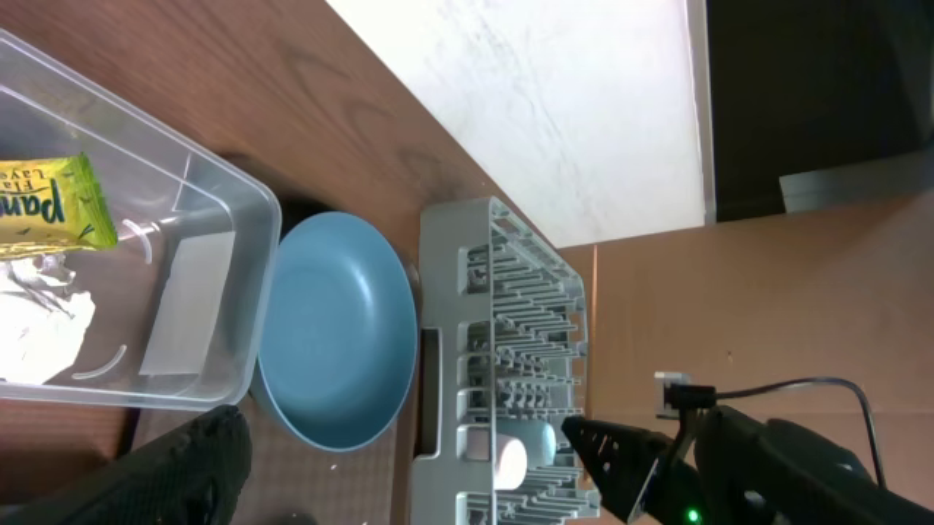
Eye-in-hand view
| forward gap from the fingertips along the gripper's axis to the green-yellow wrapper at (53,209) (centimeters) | 15 |
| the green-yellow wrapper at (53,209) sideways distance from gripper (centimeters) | 20 to the left |
